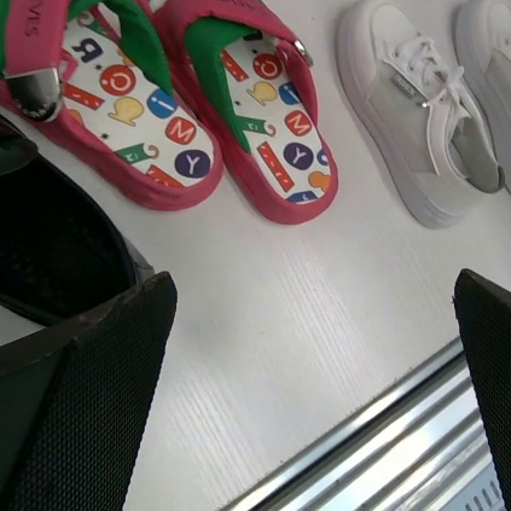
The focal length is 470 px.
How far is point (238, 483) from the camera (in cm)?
36.5
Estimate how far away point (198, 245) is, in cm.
39.1
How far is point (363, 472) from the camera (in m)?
0.403
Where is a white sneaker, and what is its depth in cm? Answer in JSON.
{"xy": [414, 105], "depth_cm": 43.0}
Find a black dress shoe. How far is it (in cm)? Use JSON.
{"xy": [15, 230], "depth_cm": 31.6}
